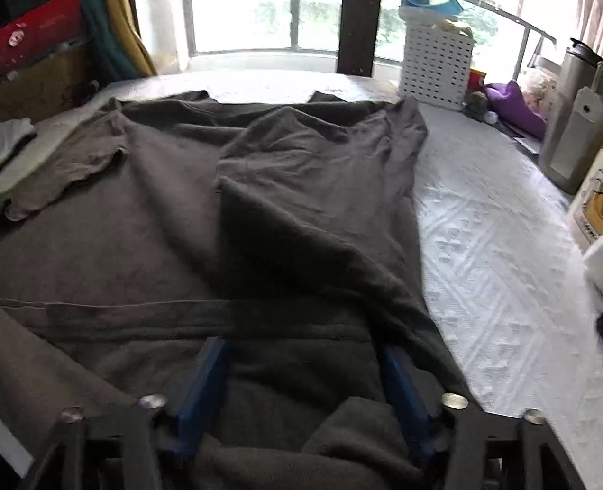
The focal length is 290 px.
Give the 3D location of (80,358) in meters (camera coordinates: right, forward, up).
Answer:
(-0.113, 0.109, -0.055)

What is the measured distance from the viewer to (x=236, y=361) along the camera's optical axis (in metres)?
0.11

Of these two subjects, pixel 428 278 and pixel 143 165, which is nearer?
pixel 428 278

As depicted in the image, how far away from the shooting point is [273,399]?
3.95 inches

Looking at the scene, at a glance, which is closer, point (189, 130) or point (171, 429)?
point (171, 429)

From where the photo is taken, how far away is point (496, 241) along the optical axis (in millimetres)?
166

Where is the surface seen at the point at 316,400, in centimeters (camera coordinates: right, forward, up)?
(0.6, 9.9, -5.9)

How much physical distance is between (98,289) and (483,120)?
0.45 meters

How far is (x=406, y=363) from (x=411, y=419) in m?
0.03

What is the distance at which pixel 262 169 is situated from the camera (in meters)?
0.17

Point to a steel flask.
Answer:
(586, 121)

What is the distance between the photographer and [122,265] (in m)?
0.15

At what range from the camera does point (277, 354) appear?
0.11 m

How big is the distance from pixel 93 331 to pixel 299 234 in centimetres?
11.5

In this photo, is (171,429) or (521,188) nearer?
(171,429)

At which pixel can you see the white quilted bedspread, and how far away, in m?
(496, 267), 0.151 m

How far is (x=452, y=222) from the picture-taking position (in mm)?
179

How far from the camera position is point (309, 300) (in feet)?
0.40

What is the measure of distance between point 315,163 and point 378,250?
79 mm
